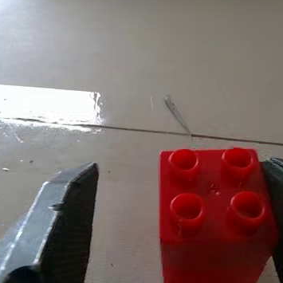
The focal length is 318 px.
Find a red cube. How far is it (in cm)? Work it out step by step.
Position in the image: (217, 216)
Endpoints: (160, 220), (274, 217)
Span in the image = √((274 - 160)² + (220 - 217)²) = 114 px
Physical span ≈ 3.1 cm
Depth = focal length · physical span / span in the image = 318 · 3.1 / 114 = 8.6 cm
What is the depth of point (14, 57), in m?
0.205
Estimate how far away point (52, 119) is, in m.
0.164
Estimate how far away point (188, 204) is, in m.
0.085
